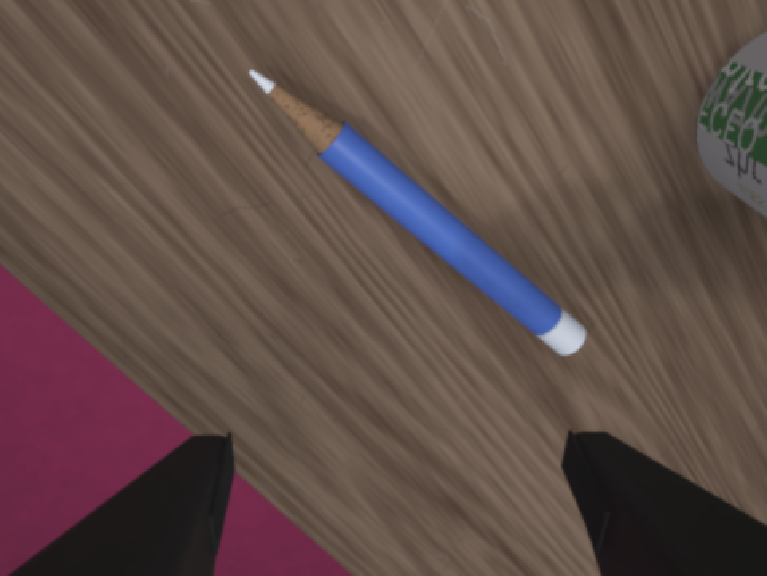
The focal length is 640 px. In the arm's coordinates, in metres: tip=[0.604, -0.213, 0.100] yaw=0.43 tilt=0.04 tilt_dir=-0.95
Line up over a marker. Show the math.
Marker: pixel (428, 220)
Going straight down, the gripper lands at: (373, 218)
Gap right in the picture ≈ 0.016 m
Gap up in the picture ≈ 0.005 m
Picture right, in the arm's axes = (cos(yaw), sin(yaw)) = (cos(0.43), sin(0.43)) = (0.909, 0.417)
Picture up, in the arm's axes = (-sin(yaw), cos(yaw)) = (-0.417, 0.909)
Move = gap right × picture right + gap up × picture up = 0.016 × (0.909, 0.417) + 0.005 × (-0.417, 0.909) = (0.012, 0.011) m
Target = tip + move = (0.604, -0.213) + (0.012, 0.011) = (0.616, -0.202) m
Distance to move = √(0.012² + 0.011²) = 0.016 m
Lined up to begin with (within 0.02 m)? 0.016 < 0.02, so yes
